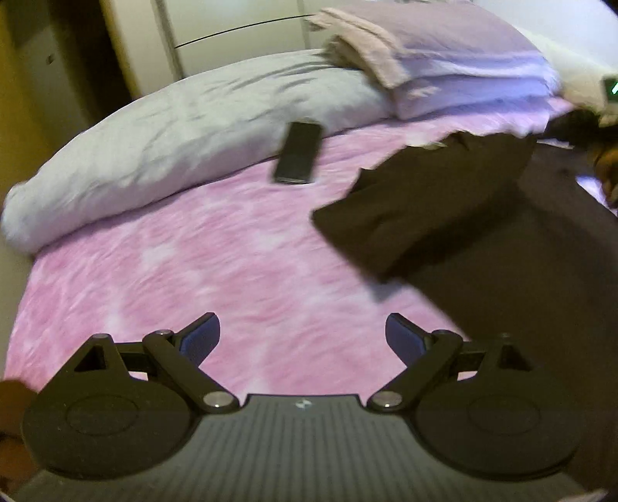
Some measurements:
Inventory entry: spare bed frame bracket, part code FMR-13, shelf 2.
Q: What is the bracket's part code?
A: FMR-13
Q: Compute the depth of the pink mottled bedspread at (193,270) in camera coordinates. Give it in cm. Return JSON.
A: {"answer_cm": 42}
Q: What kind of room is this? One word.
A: Bedroom
Q: how far past the spot at pixel (437,318) is the spot at pixel (306,267), depth-wise
Give it in cm. Return JSON.
A: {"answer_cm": 8}
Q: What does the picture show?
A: A gripper faces a bed with a pink patterned cover, where a dark garment, a black phone, a rolled pale quilt and folded bedding lie, with a blurry hand at the right edge.
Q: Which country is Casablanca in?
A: Casablanca is in Morocco.
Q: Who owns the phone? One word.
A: Unknown
